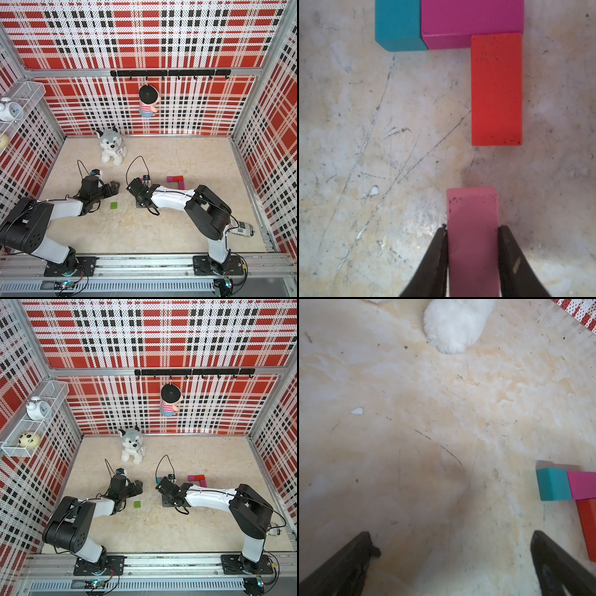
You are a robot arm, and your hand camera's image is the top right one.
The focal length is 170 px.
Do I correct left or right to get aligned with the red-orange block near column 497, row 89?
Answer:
right
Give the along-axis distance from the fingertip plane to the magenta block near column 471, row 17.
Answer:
approximately 55 mm
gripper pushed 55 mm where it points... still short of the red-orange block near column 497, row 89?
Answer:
no
